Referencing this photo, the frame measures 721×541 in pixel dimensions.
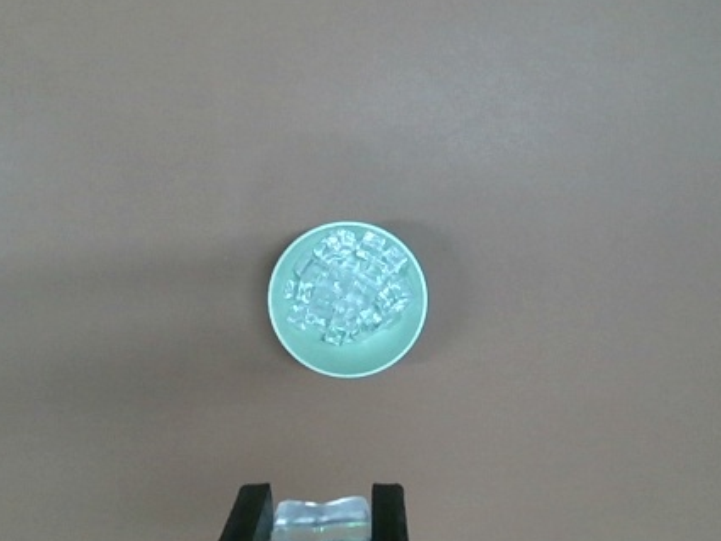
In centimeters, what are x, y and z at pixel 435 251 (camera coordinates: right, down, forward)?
(6.8, -1.7, 59.8)

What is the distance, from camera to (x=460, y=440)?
626mm

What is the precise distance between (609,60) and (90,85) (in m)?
0.455

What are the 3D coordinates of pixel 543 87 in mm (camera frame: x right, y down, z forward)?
(160, -160, 575)

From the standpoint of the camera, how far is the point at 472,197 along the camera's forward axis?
59.0 cm

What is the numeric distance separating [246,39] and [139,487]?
0.434 metres

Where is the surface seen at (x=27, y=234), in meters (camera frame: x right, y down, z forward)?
(-0.304, -0.033, 0.599)

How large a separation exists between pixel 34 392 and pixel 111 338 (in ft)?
0.309

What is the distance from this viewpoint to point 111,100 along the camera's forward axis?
0.580 meters

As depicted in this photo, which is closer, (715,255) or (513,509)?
(715,255)

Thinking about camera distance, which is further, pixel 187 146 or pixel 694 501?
pixel 694 501

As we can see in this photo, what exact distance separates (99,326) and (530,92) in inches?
17.56

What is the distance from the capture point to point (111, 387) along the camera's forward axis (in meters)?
0.621

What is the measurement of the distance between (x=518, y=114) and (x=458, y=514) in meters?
0.384

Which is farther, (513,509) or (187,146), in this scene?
(513,509)

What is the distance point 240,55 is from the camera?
1.880ft

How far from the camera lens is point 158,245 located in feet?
1.968

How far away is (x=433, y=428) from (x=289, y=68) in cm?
35.6

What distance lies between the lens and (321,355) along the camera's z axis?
0.578 m

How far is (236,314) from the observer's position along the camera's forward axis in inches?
23.99

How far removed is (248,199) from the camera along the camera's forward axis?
1.945ft
